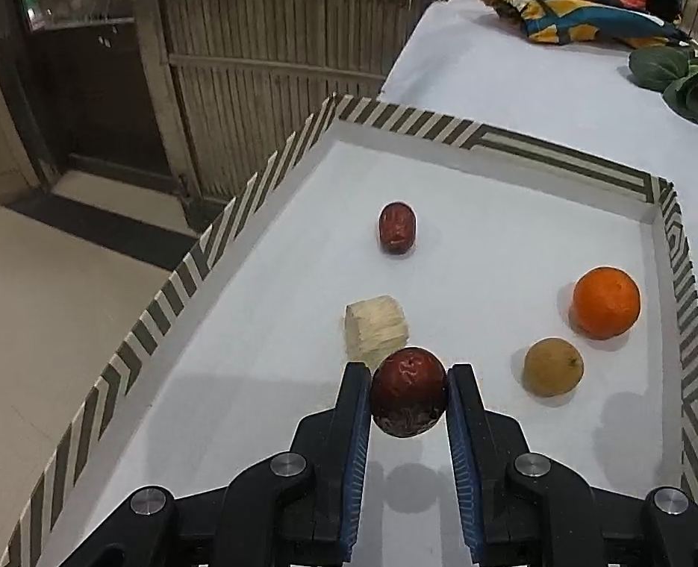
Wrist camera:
Of point x=266, y=42 and point x=664, y=9, nearest the camera position is point x=664, y=9.
Depth-wise, of point x=578, y=489 and point x=470, y=108, the nearer is point x=578, y=489.
Comparing point x=181, y=442 with point x=339, y=498, the nearer to the camera is point x=339, y=498.
A straight line from point x=664, y=9 to point x=578, y=489 would be 68.6 centimeters long.
The direct distance between point x=470, y=108 and point x=181, y=442 works out to 31.1 centimeters.
From where the picture was taken, point x=26, y=232 is about 141.9 centimeters away.
